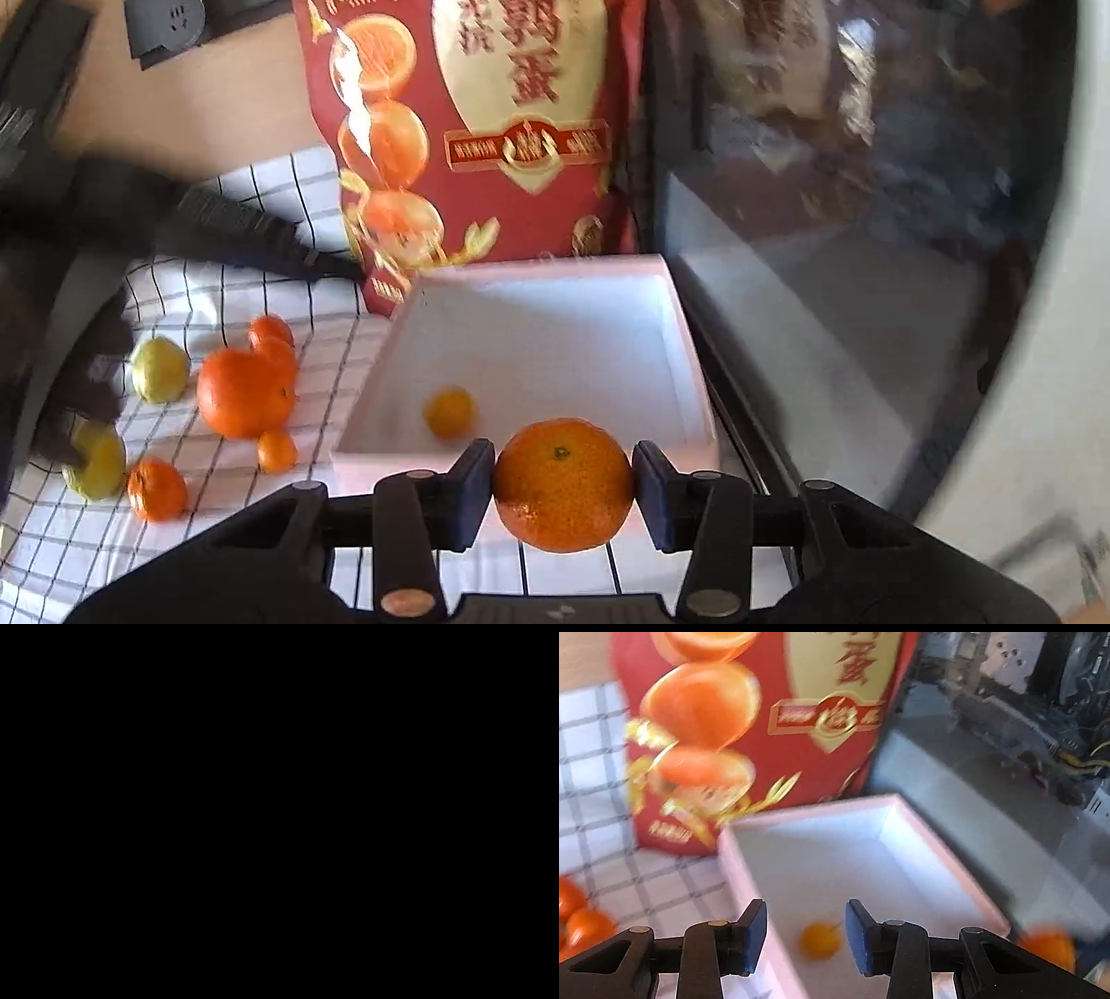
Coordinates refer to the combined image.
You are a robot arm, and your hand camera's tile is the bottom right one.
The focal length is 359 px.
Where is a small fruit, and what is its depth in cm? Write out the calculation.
Pixel: (820, 941)
Opposite edges: (820, 921), (820, 960)
Apparent span = 960 - 921 = 39 px
Real span ≈ 3.4 cm
Depth = focal length * real span / apparent span = 359 * 3.4 / 39 = 31.3 cm
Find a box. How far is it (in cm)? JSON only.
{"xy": [803, 812], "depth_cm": 33.3}
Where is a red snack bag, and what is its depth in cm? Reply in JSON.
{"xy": [755, 650], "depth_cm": 23.0}
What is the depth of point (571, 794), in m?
0.301
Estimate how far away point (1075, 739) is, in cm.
25.0
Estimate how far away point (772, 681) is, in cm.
25.0
